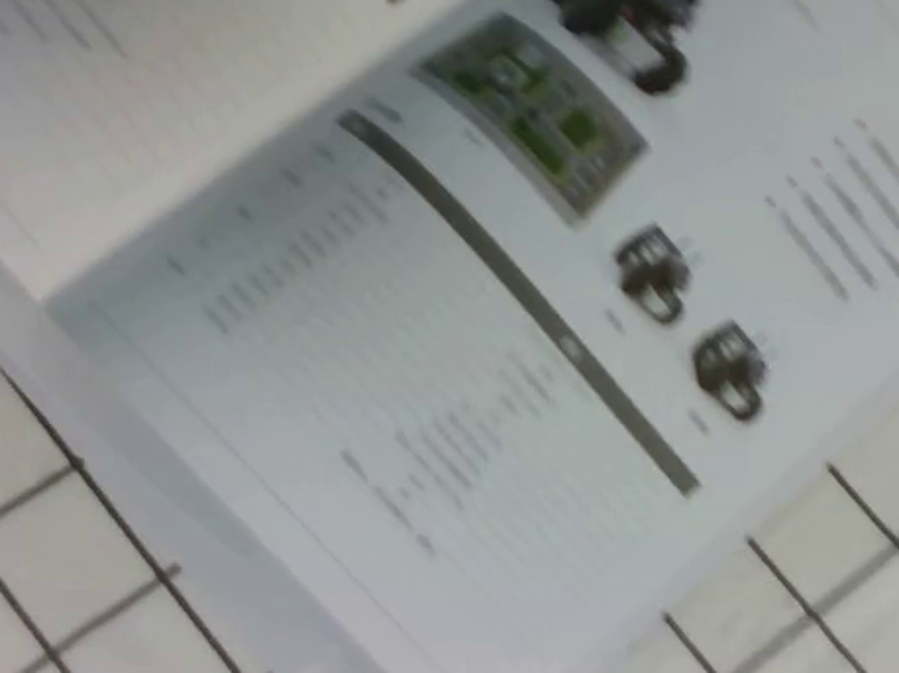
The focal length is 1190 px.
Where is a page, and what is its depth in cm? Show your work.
Position in the image: (501, 356)
Edge pixels: (405, 63), (781, 501)
Span in the image = √((781 - 405)² + (501 - 63)²) = 577 px
Physical span ≈ 20.1 cm
Depth = focal length · physical span / span in the image = 1190 · 20.1 / 577 = 41.5 cm
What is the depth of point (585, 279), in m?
0.39
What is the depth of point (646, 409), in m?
0.40
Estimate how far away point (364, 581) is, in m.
0.37
